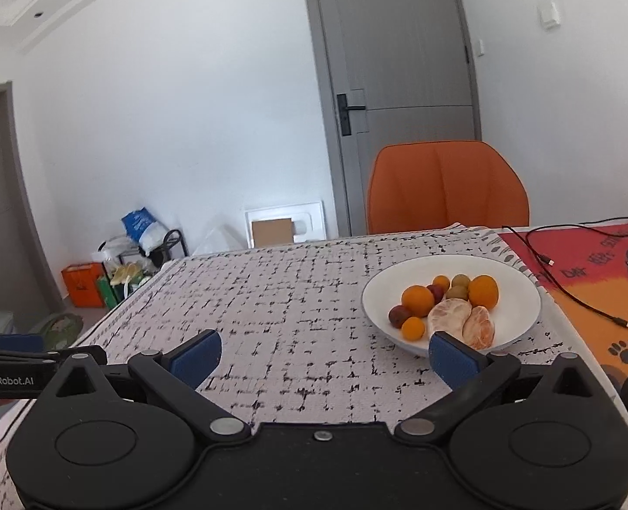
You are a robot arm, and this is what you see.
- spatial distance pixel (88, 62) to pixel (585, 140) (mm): 2836
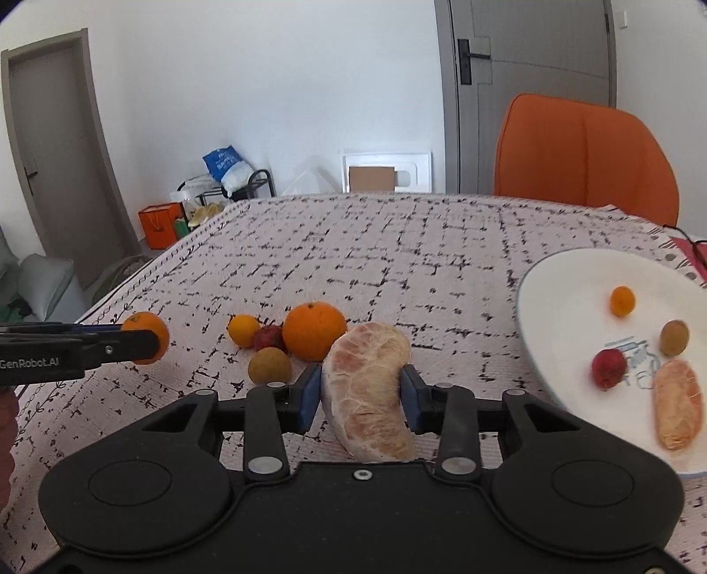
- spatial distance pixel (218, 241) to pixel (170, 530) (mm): 422
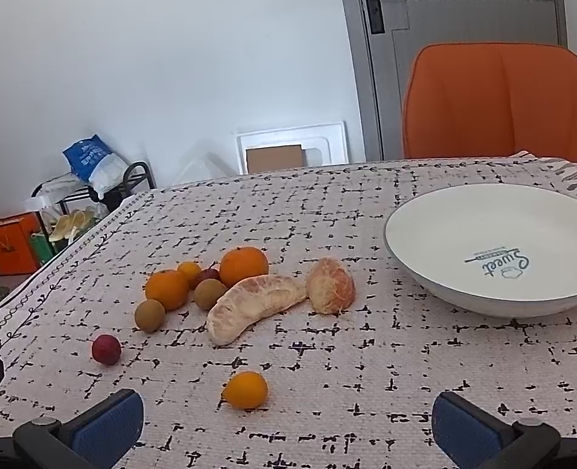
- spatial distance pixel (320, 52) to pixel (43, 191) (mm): 1464
